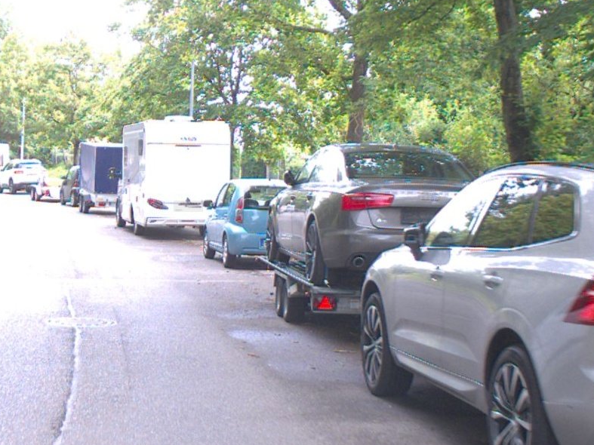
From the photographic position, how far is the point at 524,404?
20.4ft

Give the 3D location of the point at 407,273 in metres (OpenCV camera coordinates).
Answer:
(0.75, 0.33, 8.48)

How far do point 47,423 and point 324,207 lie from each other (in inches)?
182

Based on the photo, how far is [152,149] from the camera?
2971 centimetres

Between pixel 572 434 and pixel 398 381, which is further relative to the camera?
pixel 398 381

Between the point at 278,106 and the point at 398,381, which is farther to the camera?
the point at 278,106

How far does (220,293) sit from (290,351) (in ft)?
17.8

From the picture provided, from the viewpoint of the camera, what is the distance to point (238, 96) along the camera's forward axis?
142 feet

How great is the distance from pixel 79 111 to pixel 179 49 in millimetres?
22203

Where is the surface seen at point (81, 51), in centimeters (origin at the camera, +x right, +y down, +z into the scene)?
(-1110, -838, 6187)

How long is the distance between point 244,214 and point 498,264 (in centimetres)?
1465

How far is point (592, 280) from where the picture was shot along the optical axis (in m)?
5.76

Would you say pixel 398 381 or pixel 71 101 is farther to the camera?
pixel 71 101

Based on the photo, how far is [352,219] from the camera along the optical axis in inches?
457

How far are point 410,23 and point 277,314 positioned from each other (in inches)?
251

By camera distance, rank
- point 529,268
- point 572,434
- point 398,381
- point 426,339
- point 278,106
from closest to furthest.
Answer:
point 572,434
point 529,268
point 426,339
point 398,381
point 278,106

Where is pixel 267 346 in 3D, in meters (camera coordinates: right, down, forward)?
(-0.28, 1.10, 11.42)

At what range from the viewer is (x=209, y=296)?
16.2 meters

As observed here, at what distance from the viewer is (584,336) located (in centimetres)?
582

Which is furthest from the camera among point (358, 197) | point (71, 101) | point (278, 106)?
point (71, 101)

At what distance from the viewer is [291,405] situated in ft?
27.9

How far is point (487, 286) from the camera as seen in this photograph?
6.89 m

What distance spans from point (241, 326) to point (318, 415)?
4.88 metres
